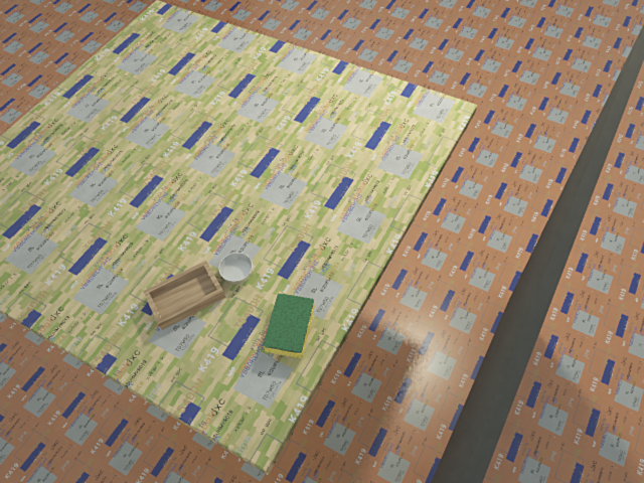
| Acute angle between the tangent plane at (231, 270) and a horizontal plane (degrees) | 0 |
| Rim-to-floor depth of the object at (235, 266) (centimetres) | 1.9 |
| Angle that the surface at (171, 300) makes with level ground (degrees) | 0 |
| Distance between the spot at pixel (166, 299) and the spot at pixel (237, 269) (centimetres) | 14.8 |
